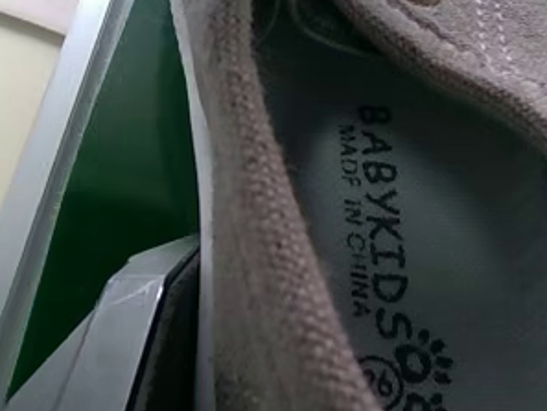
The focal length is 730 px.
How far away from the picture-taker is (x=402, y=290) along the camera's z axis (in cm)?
9.6

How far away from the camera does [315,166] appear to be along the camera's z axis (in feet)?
0.33

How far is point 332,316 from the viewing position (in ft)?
0.21

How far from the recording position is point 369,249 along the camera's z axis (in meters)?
0.10

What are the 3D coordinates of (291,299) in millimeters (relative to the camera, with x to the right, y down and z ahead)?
(2, 8, 63)

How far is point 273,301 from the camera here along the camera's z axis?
0.208 ft

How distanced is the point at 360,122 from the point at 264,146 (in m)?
0.03

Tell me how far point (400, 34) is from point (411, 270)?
32mm

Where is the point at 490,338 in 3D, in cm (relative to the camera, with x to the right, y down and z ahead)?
(2.8, 1.7, 9.0)

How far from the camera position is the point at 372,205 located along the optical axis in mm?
99

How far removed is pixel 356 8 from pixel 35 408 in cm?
5.5

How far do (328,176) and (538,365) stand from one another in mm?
37

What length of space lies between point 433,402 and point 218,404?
0.03 meters

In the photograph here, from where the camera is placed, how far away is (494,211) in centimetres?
9.5

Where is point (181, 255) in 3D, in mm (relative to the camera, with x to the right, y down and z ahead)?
(-11, 6, 92)

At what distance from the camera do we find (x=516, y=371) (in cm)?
8.6

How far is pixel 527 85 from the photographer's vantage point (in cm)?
8.4

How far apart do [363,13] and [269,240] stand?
0.111 feet
